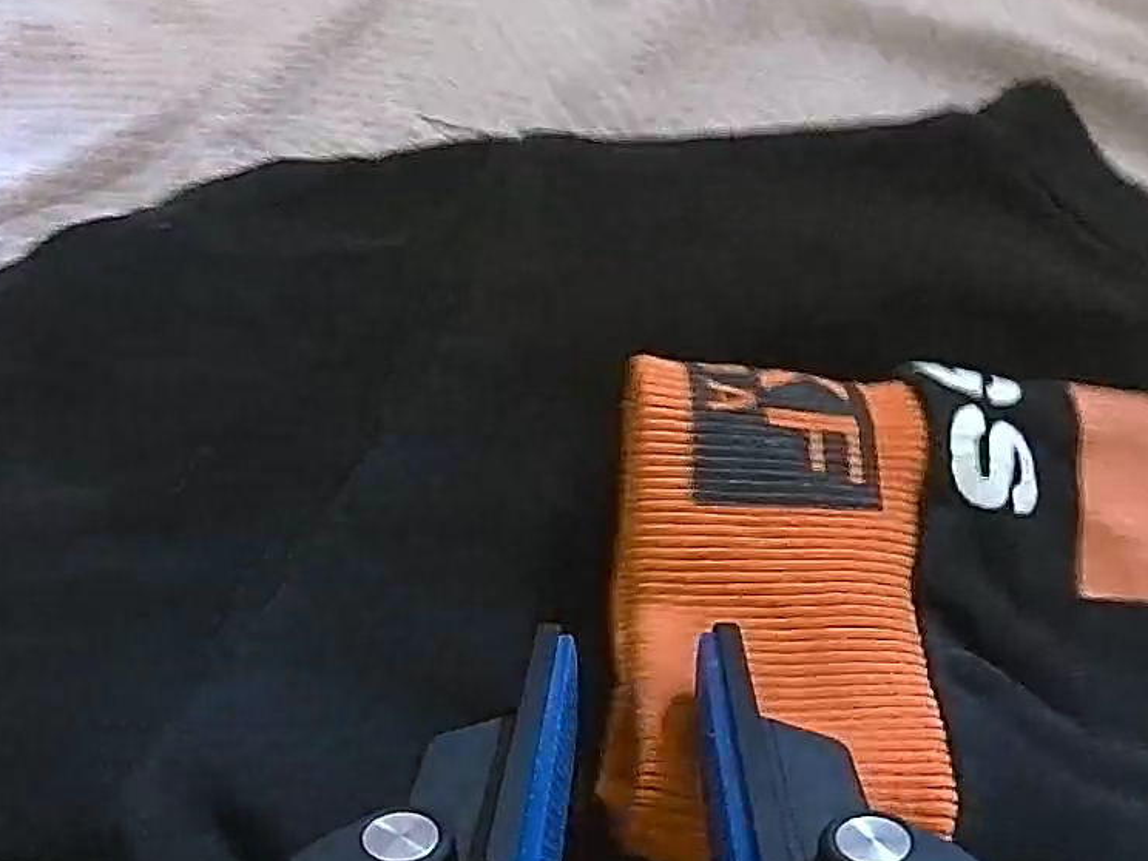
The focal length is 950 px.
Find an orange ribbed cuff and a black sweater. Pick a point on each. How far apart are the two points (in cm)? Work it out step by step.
Orange ribbed cuff: pixel (772, 591), depth ≈ 13.7 cm
Black sweater: pixel (16, 622), depth ≈ 13.1 cm
Difference across the image ≈ 12.2 cm
Depth difference = 13.7 - 13.1 = 0.6 cm
Total distance = sqrt(difference across the image^2 + depth difference^2) = sqrt(12.2^2 + 0.6^2) = 12.2 cm
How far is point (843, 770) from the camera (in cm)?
8.9
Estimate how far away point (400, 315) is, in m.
0.169
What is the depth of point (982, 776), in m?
0.124
